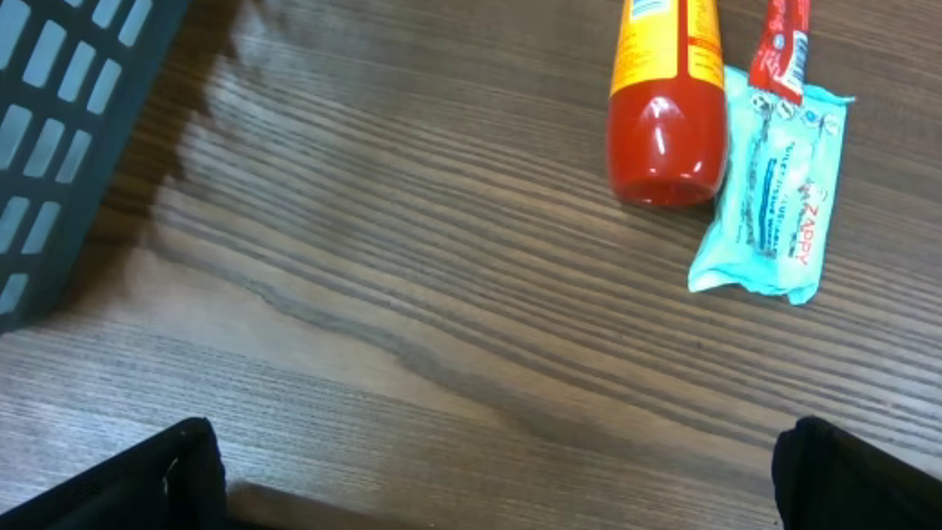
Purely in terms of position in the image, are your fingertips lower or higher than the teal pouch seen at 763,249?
Lower
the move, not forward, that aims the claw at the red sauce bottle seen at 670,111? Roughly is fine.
Right: 0.08m / up: 0.00m
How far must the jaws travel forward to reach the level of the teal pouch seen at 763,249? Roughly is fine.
Approximately 0.21m
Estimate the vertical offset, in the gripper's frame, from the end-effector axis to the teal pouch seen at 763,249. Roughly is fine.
Down: 0.07m
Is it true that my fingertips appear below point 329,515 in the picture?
No
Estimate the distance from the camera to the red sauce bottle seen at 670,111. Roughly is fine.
Approximately 0.28m
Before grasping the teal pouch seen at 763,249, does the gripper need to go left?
No
